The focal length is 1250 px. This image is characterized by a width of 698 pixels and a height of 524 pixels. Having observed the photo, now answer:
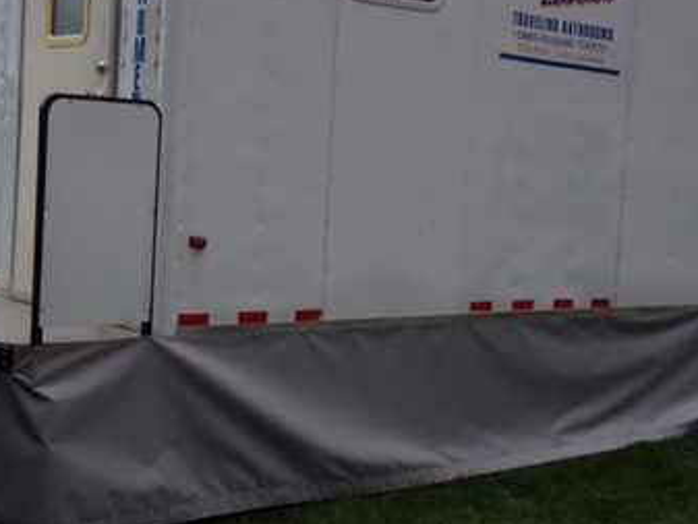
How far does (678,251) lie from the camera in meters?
6.91

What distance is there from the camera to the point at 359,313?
214 inches

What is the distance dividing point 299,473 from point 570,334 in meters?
1.81

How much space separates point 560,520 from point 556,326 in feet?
4.17

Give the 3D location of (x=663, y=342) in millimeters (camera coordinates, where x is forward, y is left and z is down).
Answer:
(6904, -1695, 432)

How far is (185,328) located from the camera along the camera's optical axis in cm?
483

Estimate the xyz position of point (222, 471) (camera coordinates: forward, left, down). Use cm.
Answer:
(500, 50, 83)

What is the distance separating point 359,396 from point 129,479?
1.20 m

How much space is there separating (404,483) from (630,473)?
1.21 meters

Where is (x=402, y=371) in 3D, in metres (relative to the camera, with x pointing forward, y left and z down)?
(5.61, -0.24, 0.49)

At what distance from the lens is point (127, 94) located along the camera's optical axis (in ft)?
16.0

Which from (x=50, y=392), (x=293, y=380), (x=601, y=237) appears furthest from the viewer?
(x=601, y=237)

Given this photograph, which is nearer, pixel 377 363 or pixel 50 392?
pixel 50 392

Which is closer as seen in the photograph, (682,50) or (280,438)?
(280,438)

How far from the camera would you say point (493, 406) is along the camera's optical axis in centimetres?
603

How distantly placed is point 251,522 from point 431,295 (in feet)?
4.47

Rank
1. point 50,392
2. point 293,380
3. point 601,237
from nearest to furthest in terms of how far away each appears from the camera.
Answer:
point 50,392 < point 293,380 < point 601,237

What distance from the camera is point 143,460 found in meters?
4.72

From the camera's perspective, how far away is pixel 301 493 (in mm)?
5252

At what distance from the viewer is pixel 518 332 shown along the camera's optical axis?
6.11 meters

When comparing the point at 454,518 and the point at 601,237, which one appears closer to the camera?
the point at 454,518

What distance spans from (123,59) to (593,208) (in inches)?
105

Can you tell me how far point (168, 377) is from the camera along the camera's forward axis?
4.78 meters
